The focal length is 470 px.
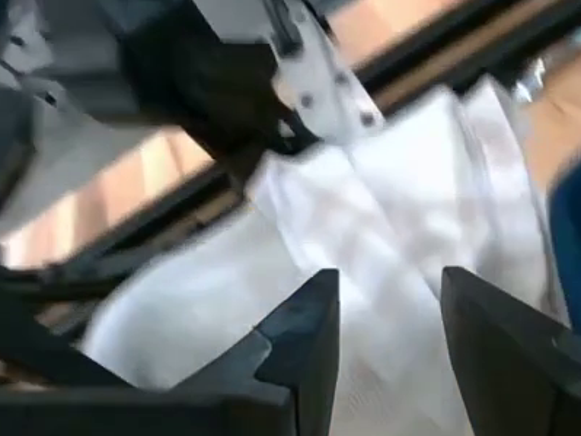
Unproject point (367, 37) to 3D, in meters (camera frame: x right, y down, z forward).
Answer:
(0.069, -0.160, 0.410)

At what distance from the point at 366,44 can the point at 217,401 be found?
413 mm

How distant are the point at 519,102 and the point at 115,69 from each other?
23.6cm

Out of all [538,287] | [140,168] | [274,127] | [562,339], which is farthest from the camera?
[140,168]

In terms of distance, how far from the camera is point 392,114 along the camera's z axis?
31.7cm

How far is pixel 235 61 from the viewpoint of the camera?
0.860 feet

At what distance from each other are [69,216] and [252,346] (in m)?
0.484

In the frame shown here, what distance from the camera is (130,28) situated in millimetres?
226

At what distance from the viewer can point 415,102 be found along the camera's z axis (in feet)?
1.026

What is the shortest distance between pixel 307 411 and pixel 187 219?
33.2cm

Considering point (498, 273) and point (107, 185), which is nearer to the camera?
point (498, 273)

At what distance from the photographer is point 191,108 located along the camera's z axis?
259 millimetres

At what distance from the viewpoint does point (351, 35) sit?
42.3cm

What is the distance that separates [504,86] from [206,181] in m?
0.230

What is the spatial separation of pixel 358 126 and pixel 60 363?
8.58 inches

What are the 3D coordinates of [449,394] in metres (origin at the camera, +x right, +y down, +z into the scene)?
(0.056, 0.062, 0.160)

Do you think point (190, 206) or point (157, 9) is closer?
point (157, 9)

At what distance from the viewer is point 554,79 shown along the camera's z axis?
281mm

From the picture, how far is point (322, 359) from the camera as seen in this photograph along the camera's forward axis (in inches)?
2.98

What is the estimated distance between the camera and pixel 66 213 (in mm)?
508

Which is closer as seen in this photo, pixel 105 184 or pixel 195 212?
pixel 195 212

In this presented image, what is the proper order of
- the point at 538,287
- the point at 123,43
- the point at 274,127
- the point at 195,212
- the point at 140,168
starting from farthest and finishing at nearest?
the point at 140,168 > the point at 195,212 > the point at 274,127 > the point at 123,43 > the point at 538,287

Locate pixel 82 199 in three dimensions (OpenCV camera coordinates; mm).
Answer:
(-211, -20, 508)
